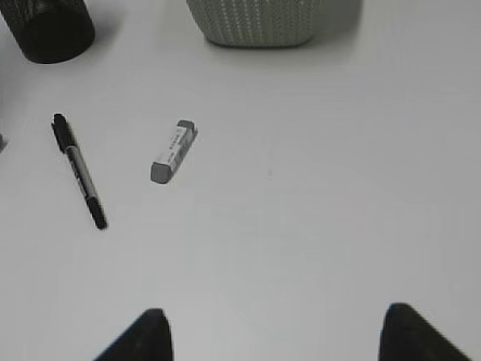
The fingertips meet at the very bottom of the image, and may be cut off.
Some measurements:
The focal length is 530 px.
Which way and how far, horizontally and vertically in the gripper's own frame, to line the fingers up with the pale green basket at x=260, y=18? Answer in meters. left: 0.007 meters / up: 0.053 meters
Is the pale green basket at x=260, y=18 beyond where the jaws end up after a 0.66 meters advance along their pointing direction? no
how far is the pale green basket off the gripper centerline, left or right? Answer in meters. left: 0.007 meters
